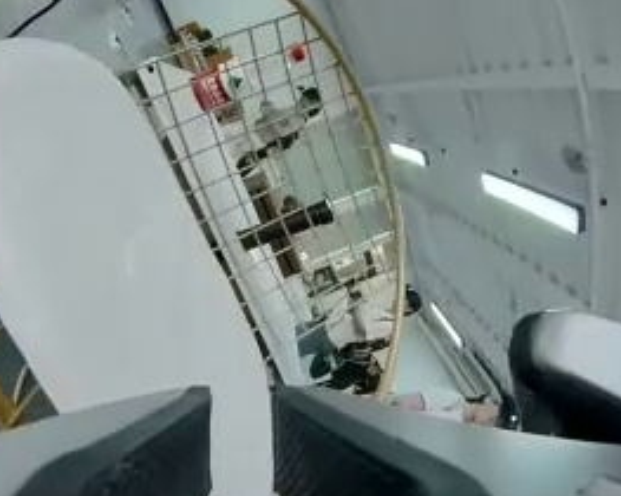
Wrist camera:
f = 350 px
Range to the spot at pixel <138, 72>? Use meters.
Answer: 0.44 meters
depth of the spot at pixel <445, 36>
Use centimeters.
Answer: 317 centimeters
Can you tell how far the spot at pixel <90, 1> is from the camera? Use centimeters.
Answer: 207 centimeters
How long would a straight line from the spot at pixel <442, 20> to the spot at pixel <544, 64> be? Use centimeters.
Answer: 131 centimeters
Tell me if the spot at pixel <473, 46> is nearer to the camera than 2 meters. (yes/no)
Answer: no
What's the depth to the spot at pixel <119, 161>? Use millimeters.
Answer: 234 millimeters
